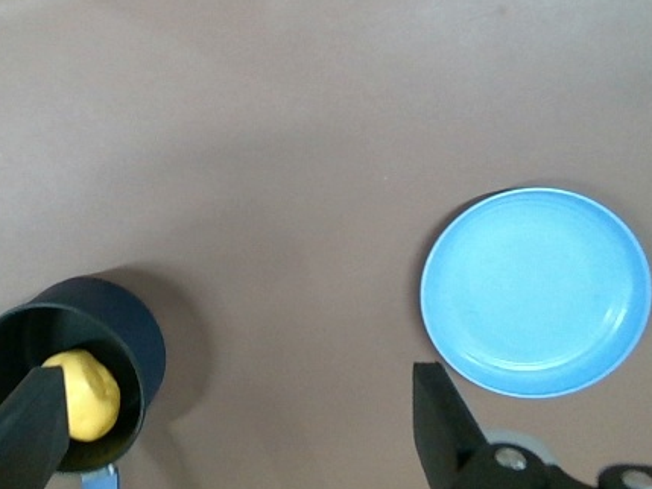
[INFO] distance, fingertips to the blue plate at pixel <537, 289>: 44.9 cm
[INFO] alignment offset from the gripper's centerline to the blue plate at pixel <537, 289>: 25.0 cm right, then 10.2 cm down
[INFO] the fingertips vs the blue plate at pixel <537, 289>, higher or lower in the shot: lower
